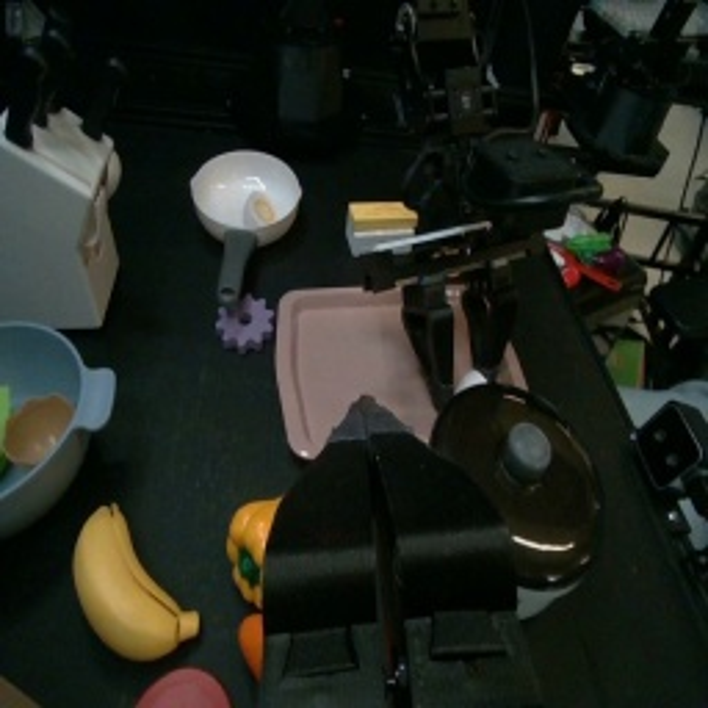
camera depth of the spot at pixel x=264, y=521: 306 millimetres
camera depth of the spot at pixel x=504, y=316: 384 millimetres
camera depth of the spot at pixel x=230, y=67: 740 millimetres
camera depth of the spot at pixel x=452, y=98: 331 millimetres
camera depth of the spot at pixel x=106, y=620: 276 millimetres
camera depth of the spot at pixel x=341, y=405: 432 millimetres
